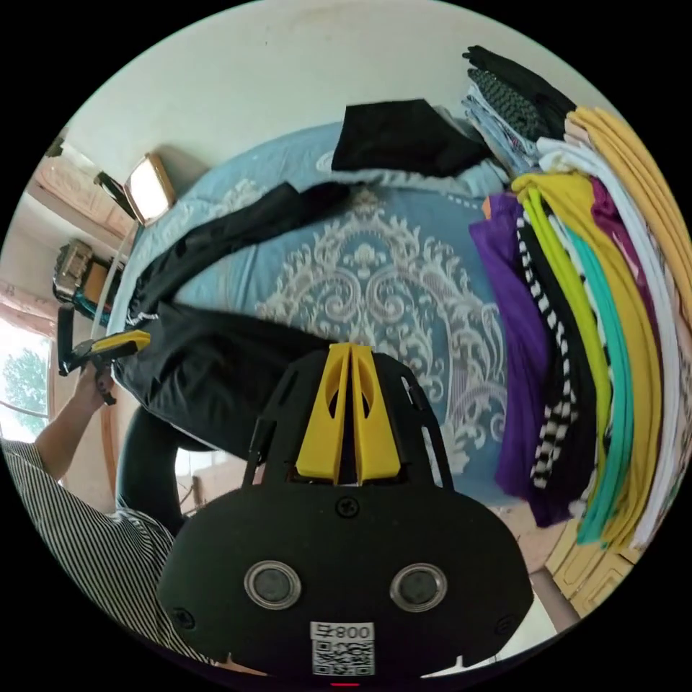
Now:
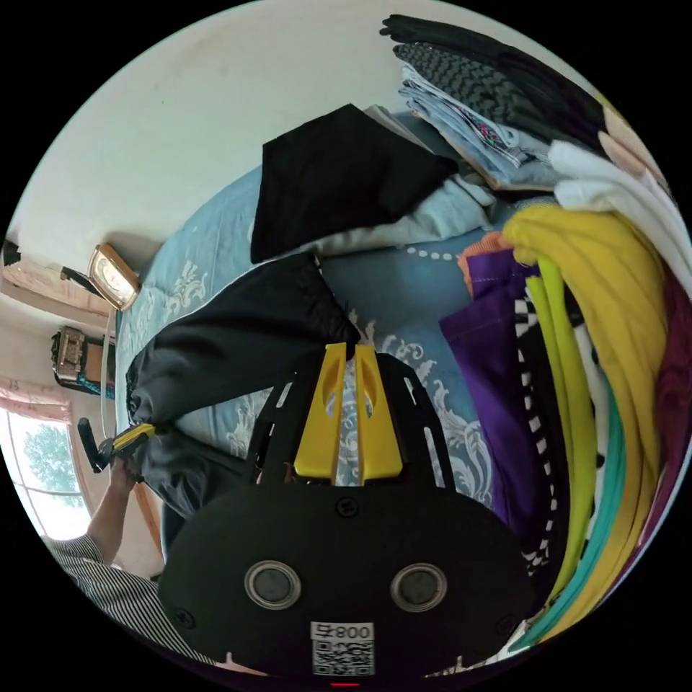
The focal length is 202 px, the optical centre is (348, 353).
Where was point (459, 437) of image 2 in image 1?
[477, 314]
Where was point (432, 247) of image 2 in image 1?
[465, 199]
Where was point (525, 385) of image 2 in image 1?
[525, 264]
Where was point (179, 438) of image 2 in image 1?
[190, 319]
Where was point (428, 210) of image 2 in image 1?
[466, 178]
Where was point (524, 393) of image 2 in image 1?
[525, 269]
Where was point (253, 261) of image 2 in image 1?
[329, 173]
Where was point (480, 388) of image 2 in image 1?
[495, 262]
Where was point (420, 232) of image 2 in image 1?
[458, 188]
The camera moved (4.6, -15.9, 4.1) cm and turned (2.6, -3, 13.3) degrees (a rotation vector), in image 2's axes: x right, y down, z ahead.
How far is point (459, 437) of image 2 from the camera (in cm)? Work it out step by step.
In image 1: (477, 314)
Lens distortion: too large to triangulate
Estimated depth ≈ 17.3 cm
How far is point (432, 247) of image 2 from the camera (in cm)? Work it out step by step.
In image 1: (465, 199)
Lens distortion: too large to triangulate
Estimated depth ≈ 21.0 cm
